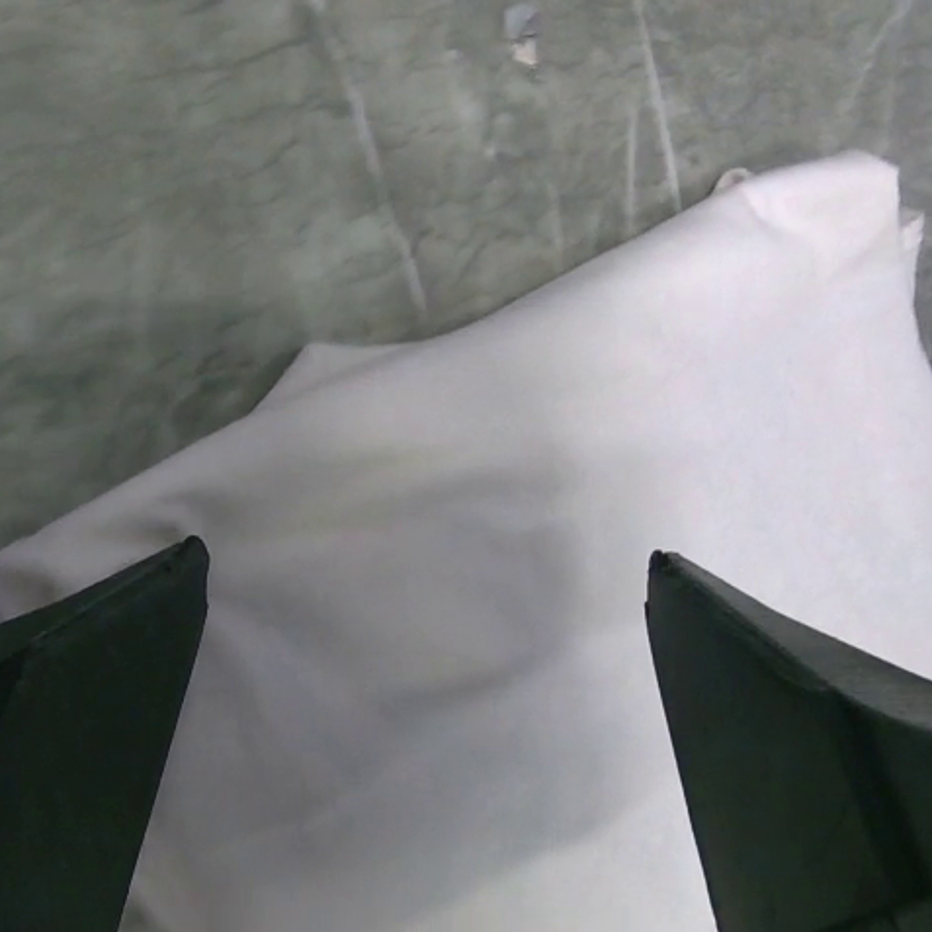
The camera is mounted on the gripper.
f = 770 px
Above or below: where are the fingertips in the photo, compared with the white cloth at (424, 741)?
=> above
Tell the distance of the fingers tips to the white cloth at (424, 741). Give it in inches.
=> 1.8
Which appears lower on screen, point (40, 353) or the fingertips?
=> the fingertips
